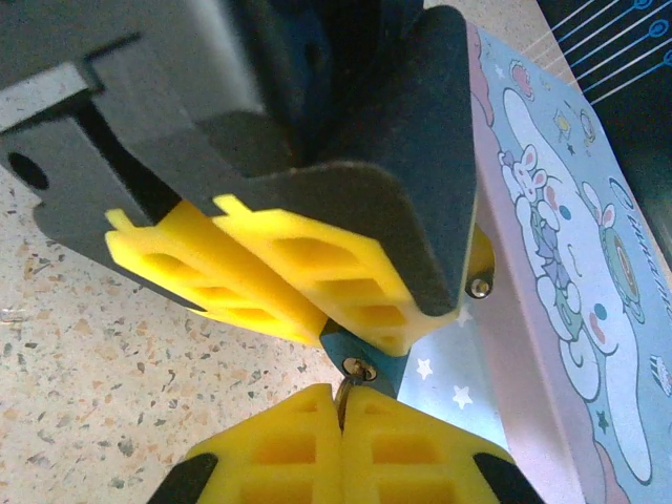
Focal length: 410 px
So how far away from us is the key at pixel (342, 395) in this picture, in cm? 8.5 centimetres
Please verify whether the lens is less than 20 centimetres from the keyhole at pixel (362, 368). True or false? true
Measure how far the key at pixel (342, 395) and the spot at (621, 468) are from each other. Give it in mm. 81 millimetres
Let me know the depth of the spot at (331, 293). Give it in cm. 6.6 centimetres
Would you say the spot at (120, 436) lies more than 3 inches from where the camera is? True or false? true
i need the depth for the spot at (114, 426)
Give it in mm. 107 millimetres
